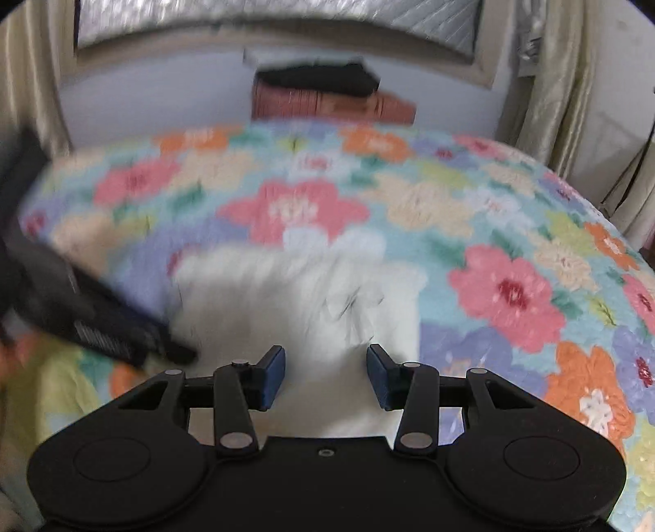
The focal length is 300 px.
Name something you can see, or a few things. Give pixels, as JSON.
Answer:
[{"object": "garment", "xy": [295, 295]}]

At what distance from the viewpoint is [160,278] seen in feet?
0.917

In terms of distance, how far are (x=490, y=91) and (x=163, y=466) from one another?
4.995 feet

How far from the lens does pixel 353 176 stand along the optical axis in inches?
17.59

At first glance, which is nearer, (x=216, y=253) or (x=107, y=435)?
(x=107, y=435)

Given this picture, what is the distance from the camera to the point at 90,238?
1.012 ft

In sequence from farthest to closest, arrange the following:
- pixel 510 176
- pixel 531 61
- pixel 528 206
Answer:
1. pixel 531 61
2. pixel 510 176
3. pixel 528 206

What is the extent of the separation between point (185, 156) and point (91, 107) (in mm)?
636

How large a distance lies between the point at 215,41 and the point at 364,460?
104.2 centimetres

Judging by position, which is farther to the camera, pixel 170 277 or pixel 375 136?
pixel 375 136

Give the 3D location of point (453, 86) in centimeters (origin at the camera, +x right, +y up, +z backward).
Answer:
(52.3, 80.6, -96.8)

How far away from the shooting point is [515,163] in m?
0.636

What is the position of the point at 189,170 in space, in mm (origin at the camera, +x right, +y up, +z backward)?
(-221, 185, -438)

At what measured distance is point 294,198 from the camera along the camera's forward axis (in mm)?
389

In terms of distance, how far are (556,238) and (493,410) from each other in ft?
1.703

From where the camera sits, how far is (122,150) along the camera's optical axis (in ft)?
1.599

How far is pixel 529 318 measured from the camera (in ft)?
0.914

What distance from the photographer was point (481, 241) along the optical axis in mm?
366
